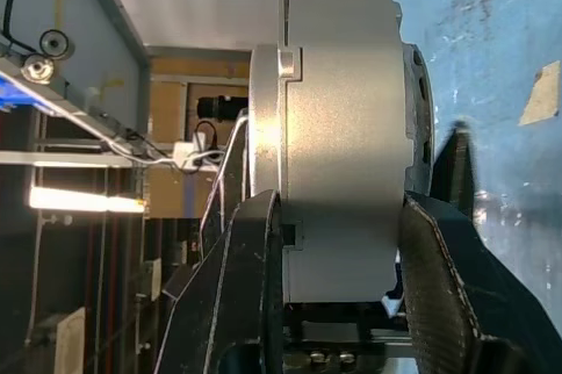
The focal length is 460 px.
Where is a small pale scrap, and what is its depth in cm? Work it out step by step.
Pixel: (542, 106)
Edges: (537, 121), (559, 62)
Size in the image = sqrt((559 - 537)^2 + (121 - 62)^2) = 63 px
Physical size: about 2.7 cm
Depth = focal length * physical size / size in the image = 460 * 2.7 / 63 = 19.7 cm
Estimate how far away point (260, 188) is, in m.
0.099
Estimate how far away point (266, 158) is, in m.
0.099
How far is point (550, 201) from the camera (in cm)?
19.3
